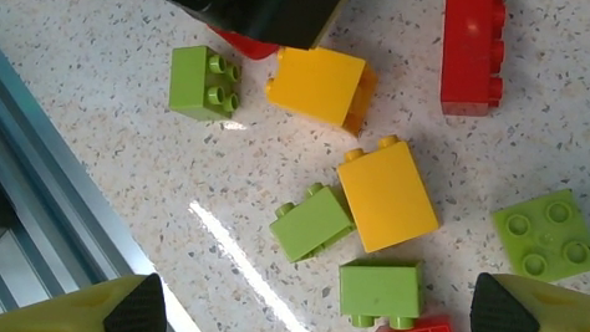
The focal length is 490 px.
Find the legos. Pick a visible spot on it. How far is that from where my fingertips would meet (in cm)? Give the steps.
Where the fingertips would meet: pixel (317, 299), depth ≈ 9.3 cm
Legos: pixel (547, 235), depth ≈ 19.0 cm
Ahead = object depth - fingertip depth = 19.0 - 9.3 = 9.7 cm
Right of the fingertips ≈ 9.1 cm
Down from the fingertips ≈ 1.1 cm
Straight-line distance = sqrt(ahead^2 + right^2 + down^2) = sqrt(9.7^2 + 9.1^2 + 1.1^2) = 13.3 cm
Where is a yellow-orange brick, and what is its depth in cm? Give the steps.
Pixel: (385, 194)
Opposite edges: (369, 152), (404, 242)
Size in the image = sqrt((404 - 369)^2 + (242 - 152)^2) = 97 px
Actual size ≈ 3.8 cm
Distance = focal length * actual size / size in the image = 490 * 3.8 / 97 = 19.2 cm
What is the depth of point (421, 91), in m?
0.235
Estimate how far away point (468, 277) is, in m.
0.213
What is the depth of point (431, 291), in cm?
21.7
